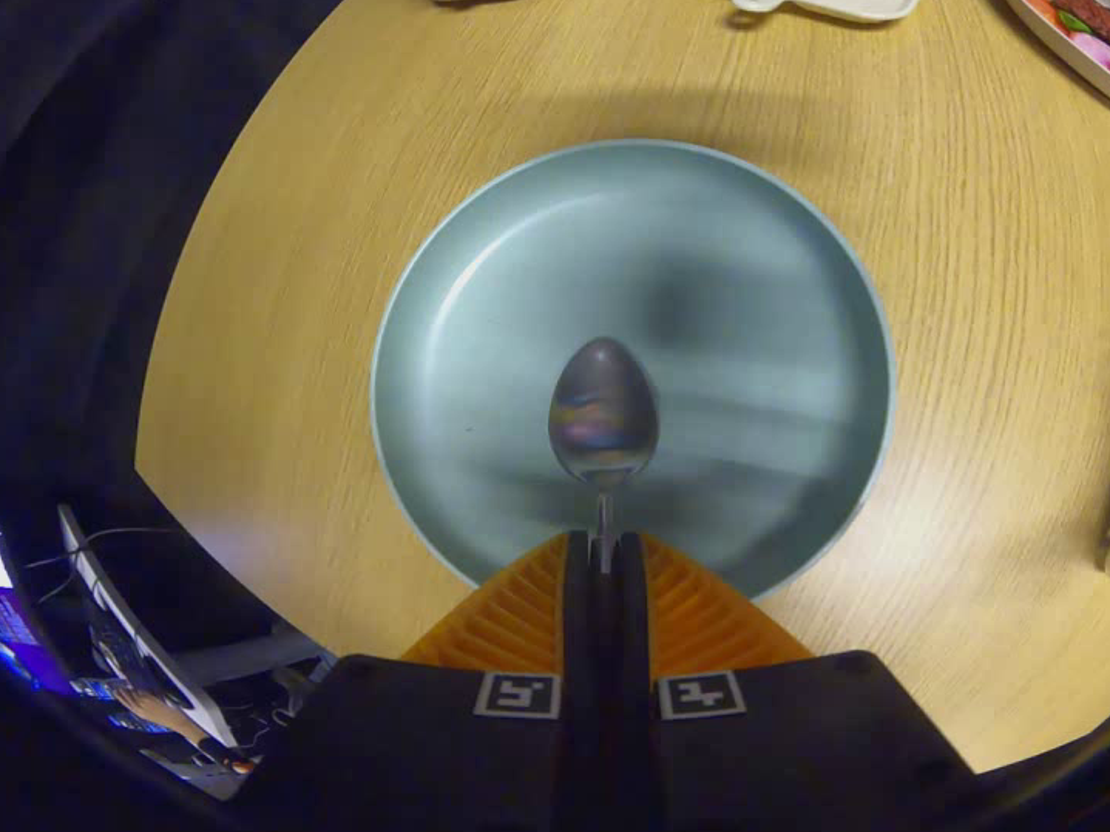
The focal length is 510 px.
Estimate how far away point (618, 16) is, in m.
0.256
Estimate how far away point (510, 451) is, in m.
0.201
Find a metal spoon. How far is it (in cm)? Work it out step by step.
Location: (604, 414)
Opposite edges: (548, 433), (642, 468)
Size in the image = √((642 - 548)² + (468 - 433)²) = 100 px
Real size ≈ 3.1 cm
Depth = focal length × real size / size in the image = 510 × 3.1 / 100 = 15.8 cm
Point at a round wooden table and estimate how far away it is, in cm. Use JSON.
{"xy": [999, 263], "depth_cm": 16.8}
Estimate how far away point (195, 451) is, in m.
0.273
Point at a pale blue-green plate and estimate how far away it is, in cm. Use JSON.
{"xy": [476, 278], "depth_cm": 21.5}
